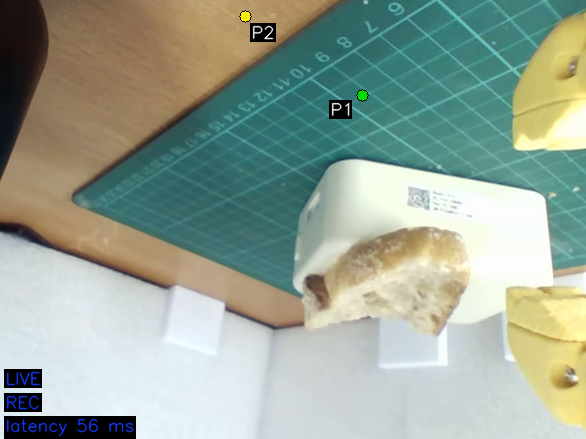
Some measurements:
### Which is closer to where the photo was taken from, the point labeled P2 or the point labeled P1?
the point labeled P2

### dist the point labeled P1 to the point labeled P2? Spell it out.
eight centimetres

